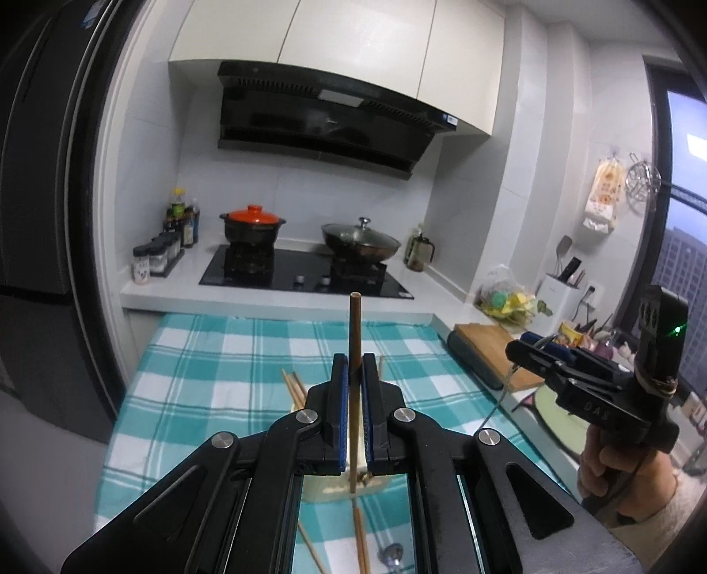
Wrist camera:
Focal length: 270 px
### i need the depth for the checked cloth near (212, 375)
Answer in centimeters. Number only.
51.8

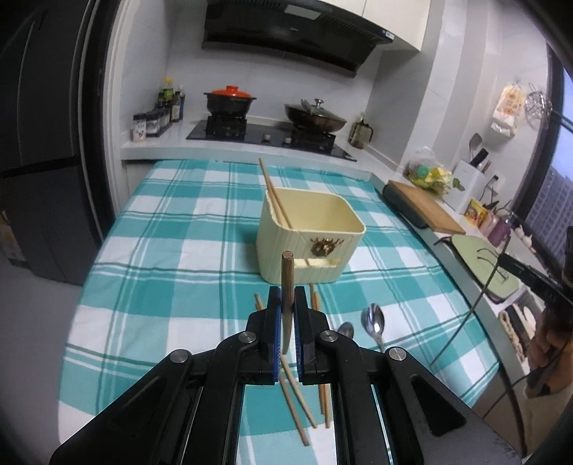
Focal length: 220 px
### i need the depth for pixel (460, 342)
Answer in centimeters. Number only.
33.4

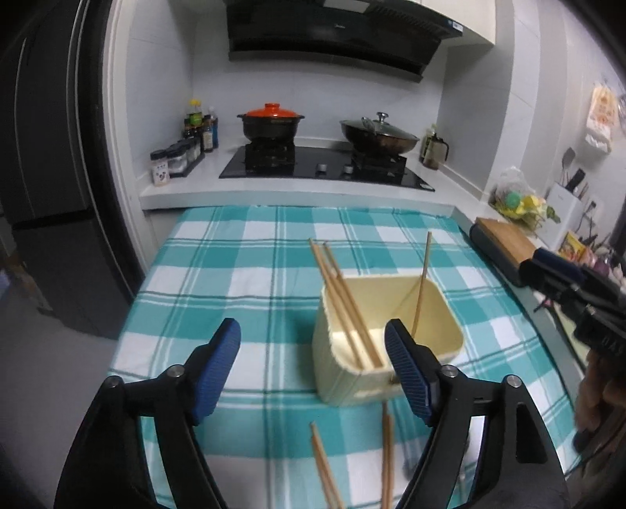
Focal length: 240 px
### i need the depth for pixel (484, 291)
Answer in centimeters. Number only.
47.4

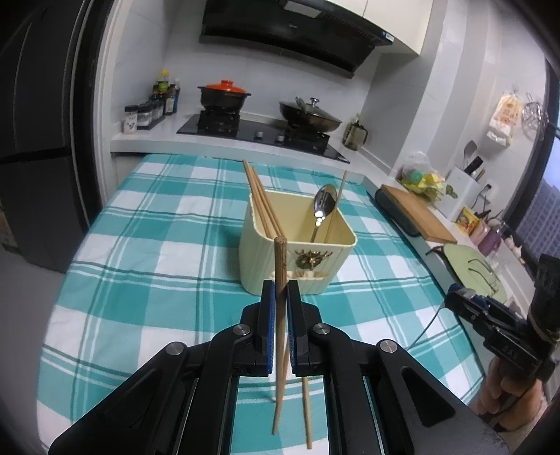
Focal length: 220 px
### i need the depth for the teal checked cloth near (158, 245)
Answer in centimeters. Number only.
36.1

